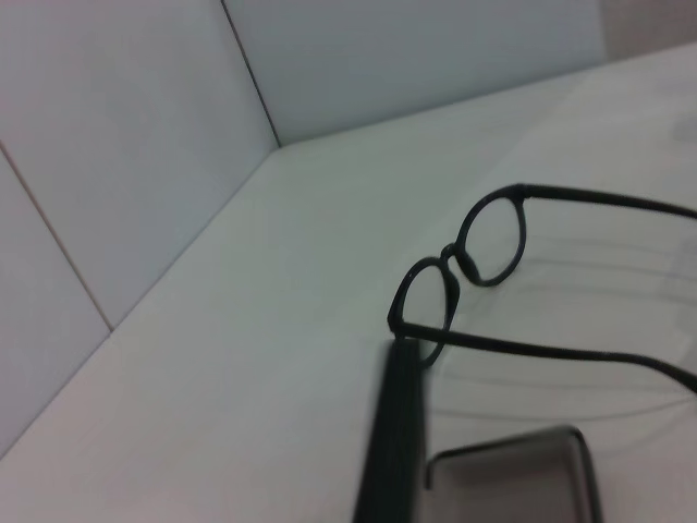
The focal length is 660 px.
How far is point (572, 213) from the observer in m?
0.46

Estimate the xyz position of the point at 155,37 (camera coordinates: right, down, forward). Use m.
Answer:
(-0.178, -0.218, 0.639)

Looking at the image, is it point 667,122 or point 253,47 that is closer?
point 667,122

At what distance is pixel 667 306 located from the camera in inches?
13.65

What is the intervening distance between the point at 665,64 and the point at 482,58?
185 mm

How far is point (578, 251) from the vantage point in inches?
16.49

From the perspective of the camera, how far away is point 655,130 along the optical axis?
531mm

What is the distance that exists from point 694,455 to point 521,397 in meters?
0.08

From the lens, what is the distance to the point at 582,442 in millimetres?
271

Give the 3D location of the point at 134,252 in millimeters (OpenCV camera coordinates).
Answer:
(-176, -11, 567)

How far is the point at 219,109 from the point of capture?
28.74 inches

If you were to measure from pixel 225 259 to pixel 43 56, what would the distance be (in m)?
0.21

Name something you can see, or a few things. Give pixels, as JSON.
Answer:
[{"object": "glasses", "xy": [466, 264]}]

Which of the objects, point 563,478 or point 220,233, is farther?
point 220,233

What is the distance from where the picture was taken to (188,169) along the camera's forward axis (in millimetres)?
659

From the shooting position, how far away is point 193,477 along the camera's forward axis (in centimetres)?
35.3

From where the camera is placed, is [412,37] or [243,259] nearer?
[243,259]

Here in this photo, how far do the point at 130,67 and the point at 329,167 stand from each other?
0.739 feet
